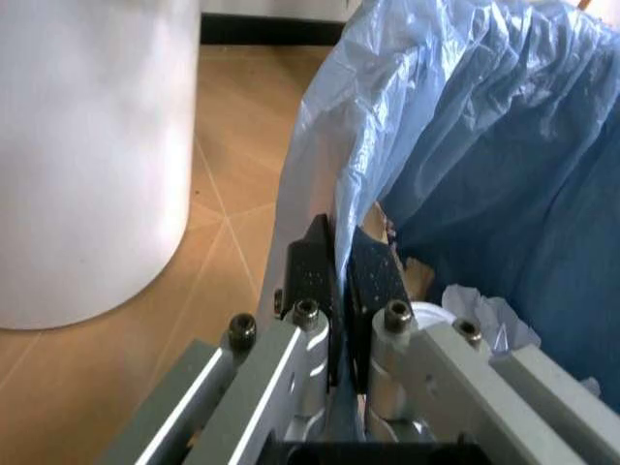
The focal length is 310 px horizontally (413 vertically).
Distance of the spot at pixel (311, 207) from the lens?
roughly 14.2 cm
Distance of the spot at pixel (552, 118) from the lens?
roughly 17.9 cm
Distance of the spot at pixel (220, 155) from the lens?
roughly 60.1 cm
